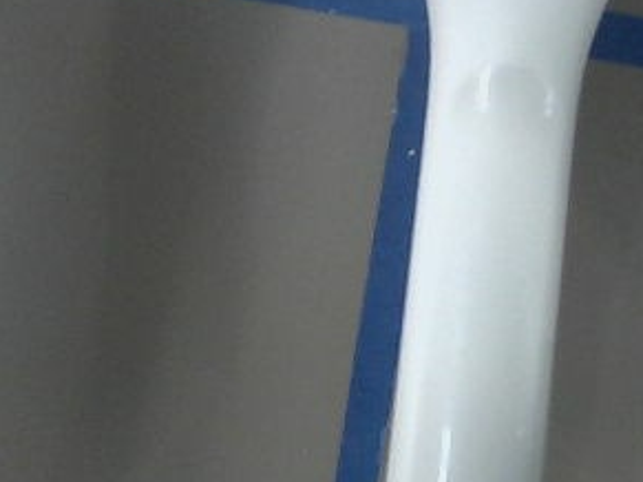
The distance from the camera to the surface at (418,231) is 16 cm.
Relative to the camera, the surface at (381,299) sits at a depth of 22 cm.
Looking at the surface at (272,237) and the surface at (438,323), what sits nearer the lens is the surface at (438,323).
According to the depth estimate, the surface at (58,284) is 23 cm from the camera.
